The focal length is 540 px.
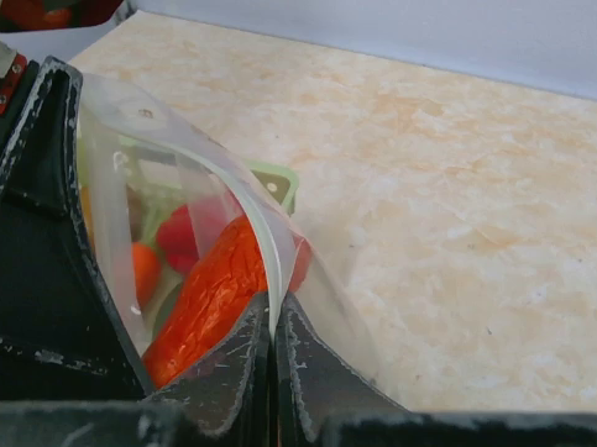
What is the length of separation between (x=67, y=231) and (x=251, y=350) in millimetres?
76

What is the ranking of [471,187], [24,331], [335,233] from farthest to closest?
[471,187] → [335,233] → [24,331]

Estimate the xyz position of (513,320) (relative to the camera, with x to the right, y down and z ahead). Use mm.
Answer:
(162, 73, 403)

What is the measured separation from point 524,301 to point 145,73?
50.9cm

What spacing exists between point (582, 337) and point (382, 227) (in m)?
0.18

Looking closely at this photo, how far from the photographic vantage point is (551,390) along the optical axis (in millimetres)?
363

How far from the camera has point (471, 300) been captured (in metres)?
0.42

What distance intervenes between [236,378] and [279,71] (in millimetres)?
608

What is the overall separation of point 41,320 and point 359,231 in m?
0.35

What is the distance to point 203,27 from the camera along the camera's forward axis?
0.74 meters

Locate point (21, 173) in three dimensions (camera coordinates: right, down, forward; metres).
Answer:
(-0.073, -0.013, 0.139)

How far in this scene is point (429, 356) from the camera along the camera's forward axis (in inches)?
15.14

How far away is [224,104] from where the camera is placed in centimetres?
61.1

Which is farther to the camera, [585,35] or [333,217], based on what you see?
[585,35]

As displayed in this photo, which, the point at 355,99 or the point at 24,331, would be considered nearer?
the point at 24,331

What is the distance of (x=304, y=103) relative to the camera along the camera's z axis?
0.61m

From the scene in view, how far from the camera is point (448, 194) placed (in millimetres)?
499

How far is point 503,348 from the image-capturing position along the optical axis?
387mm

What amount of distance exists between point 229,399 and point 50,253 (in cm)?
9.3

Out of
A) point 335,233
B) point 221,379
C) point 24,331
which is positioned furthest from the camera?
point 335,233

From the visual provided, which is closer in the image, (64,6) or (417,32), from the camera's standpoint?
(64,6)

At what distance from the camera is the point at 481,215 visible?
0.48m

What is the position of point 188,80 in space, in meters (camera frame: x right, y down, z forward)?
(-0.134, -0.173, 0.650)
